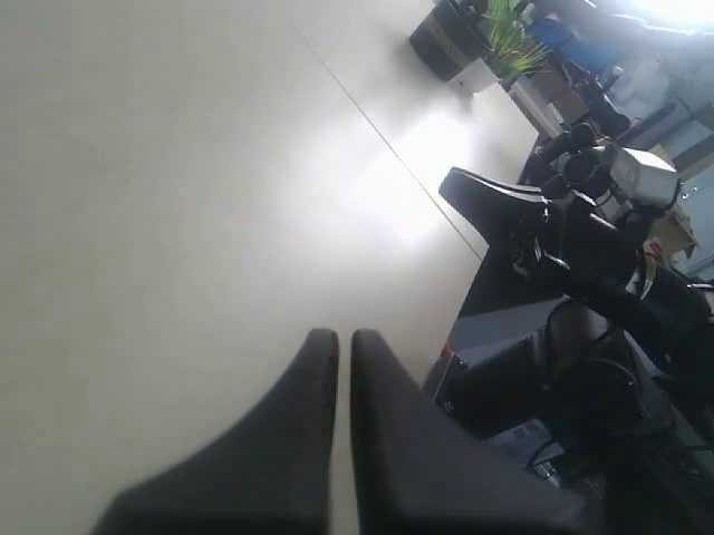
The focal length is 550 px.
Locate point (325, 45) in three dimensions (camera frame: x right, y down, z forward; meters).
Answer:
(-0.047, -0.311, 0.867)

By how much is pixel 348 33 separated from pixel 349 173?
0.428 meters

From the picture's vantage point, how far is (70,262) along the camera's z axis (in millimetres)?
343

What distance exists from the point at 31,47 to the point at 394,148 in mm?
494

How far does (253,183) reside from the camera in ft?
1.715

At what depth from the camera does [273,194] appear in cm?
53.3

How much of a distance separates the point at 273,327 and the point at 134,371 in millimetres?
122

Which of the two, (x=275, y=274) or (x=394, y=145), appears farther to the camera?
(x=394, y=145)

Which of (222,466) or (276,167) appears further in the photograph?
(276,167)

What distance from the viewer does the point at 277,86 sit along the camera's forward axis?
2.202 ft

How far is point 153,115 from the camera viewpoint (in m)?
0.480

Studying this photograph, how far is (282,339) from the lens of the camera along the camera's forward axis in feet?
1.407

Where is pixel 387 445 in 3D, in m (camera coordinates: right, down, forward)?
(0.004, 0.025, 0.069)

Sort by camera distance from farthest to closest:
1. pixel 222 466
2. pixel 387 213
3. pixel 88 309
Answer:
pixel 387 213, pixel 88 309, pixel 222 466

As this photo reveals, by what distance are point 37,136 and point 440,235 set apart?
0.495 metres

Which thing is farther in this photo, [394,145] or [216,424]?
[394,145]

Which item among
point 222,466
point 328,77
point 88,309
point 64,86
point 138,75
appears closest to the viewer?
point 222,466

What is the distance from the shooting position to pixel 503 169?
116.5cm

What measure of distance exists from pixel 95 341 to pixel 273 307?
0.482 feet

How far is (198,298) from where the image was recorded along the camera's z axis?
0.395m

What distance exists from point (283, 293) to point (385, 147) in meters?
0.395

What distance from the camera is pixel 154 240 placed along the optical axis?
40.0 centimetres

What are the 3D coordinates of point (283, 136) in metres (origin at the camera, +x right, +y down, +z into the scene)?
(-0.079, -0.119, 0.612)
